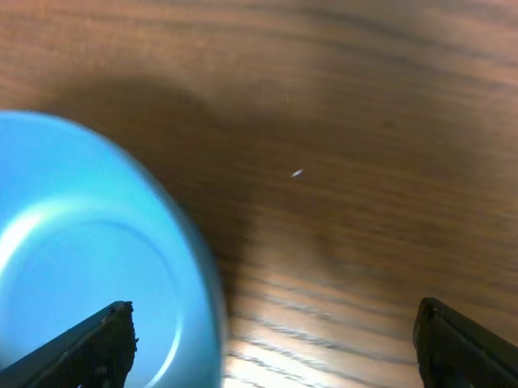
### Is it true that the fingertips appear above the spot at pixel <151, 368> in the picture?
yes

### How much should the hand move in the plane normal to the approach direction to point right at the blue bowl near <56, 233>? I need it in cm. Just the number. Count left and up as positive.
11.1, -2.8

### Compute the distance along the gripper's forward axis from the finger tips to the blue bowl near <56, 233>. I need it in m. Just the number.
0.086

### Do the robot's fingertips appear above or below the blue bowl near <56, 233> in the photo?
below

